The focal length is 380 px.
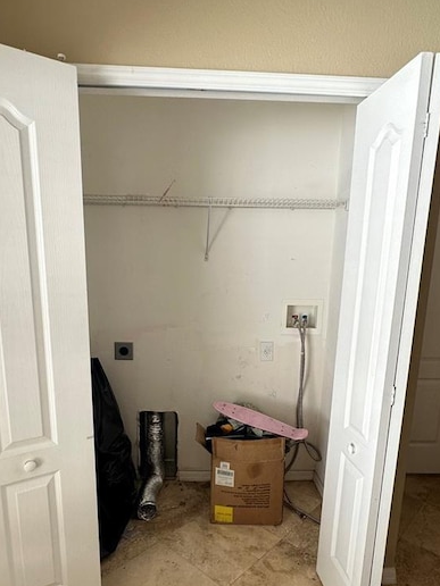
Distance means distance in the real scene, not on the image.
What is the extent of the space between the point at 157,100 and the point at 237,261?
40.5 inches

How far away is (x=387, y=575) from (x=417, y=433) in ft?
3.98

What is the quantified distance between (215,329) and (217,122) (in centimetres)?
125

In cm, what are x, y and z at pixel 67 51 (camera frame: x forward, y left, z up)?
(148, 54, 83)

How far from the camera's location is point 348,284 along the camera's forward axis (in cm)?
158

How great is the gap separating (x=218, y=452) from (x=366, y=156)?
1.62 meters

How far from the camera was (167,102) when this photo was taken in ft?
7.76

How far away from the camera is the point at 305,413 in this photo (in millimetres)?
2516

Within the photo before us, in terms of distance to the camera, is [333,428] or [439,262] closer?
[333,428]

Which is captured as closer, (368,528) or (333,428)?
(368,528)

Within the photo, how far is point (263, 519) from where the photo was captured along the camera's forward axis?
2.07 metres

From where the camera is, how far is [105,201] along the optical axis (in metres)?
2.36

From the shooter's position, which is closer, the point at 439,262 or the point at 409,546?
the point at 409,546

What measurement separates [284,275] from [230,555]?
65.4 inches

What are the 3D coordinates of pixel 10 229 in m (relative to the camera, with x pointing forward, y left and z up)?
(1.22, 0.66, 0.18)

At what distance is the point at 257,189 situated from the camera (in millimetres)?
2431

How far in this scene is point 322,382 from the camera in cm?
250

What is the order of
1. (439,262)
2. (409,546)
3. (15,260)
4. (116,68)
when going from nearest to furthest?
1. (15,260)
2. (116,68)
3. (409,546)
4. (439,262)

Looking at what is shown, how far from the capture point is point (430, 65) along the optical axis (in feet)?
3.84

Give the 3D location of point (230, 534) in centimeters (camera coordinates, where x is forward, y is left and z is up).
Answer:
(199, -6, -140)

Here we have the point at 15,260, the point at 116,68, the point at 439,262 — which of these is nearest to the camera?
the point at 15,260

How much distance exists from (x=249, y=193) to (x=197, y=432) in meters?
1.54

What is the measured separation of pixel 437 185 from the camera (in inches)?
61.8
